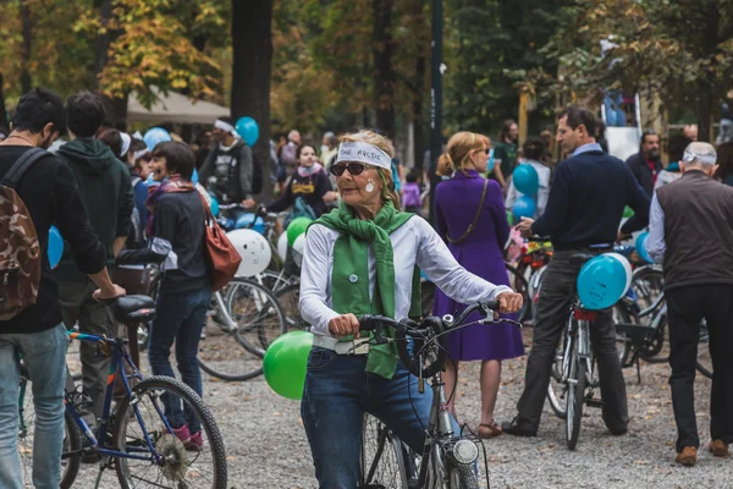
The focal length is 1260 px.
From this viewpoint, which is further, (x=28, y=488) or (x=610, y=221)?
(x=610, y=221)

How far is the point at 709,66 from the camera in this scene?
11992 mm

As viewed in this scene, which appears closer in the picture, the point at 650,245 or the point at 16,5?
the point at 650,245

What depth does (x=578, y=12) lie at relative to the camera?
47.6 ft

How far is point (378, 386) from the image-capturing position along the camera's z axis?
4.75 metres

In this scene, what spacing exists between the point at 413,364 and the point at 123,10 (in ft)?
62.0

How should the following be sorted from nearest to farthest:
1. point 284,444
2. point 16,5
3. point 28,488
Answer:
point 28,488, point 284,444, point 16,5

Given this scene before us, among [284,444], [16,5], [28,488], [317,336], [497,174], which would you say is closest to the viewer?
[317,336]

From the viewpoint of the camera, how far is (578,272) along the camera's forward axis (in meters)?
8.38

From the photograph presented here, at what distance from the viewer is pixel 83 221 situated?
18.1 feet

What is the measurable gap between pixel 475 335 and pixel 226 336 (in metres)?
4.13

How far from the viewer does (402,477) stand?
502 centimetres

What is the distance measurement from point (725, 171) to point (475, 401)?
2888 mm

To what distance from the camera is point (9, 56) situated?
1358 inches

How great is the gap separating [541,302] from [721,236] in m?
1.32

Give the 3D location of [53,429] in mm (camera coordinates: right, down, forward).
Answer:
(-1397, 825, 5613)

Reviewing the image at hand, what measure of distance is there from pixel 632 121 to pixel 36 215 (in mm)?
15563

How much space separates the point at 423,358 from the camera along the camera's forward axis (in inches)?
179

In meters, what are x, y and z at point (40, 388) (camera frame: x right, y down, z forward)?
(-1.43, 0.63, 5.55)

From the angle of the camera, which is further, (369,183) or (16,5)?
(16,5)

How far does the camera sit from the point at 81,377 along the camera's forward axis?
8430 mm

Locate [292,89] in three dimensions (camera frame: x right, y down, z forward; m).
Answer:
(-2.96, -6.19, 50.44)

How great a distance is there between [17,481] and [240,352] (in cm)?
629
